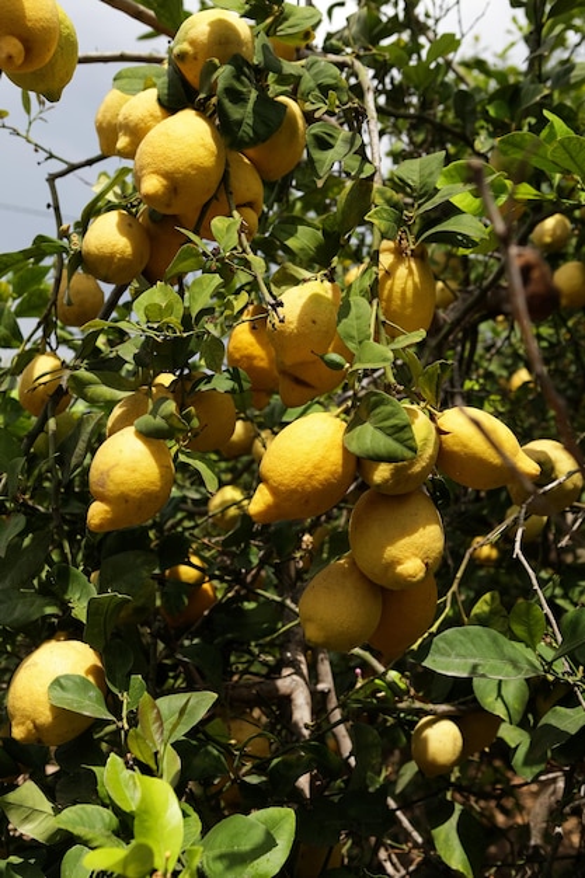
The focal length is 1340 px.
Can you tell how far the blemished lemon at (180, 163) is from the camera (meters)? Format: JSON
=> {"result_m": 0.987}
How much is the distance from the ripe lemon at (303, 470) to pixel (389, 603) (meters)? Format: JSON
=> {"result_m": 0.129}
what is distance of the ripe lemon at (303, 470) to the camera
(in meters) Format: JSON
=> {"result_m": 0.914}
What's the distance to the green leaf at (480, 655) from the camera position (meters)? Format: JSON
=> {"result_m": 0.999}
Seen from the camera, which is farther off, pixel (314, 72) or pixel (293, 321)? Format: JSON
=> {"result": "pixel (314, 72)"}
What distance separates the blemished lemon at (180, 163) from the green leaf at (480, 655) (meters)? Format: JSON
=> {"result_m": 0.427}
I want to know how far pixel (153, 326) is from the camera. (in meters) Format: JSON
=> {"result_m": 0.998}
